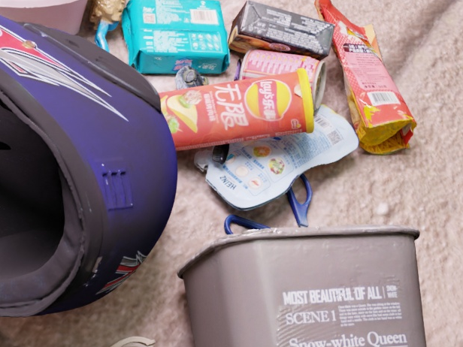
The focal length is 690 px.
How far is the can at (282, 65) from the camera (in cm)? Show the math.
Edge pixels: (241, 59), (325, 90)
Actual size across the view ≈ 10.9 cm
Size in the image = sqrt((325 - 241)^2 + (90 - 59)^2) = 90 px
Distance from the camera = focal length * actual size / size in the image = 690 * 10.9 / 90 = 83.6 cm
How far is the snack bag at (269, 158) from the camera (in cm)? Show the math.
Edge pixels: (212, 188), (353, 130)
Actual size across the view ≈ 17.9 cm
Size in the image = sqrt((353 - 212)^2 + (188 - 130)^2) = 152 px
Distance from the camera = focal length * actual size / size in the image = 690 * 17.9 / 152 = 81.3 cm
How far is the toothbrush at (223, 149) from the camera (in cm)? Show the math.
Edge pixels: (239, 59), (217, 164)
Actual size across the view ≈ 13.0 cm
Size in the image = sqrt((239 - 217)^2 + (164 - 59)^2) = 107 px
Distance from the camera = focal length * actual size / size in the image = 690 * 13.0 / 107 = 83.8 cm
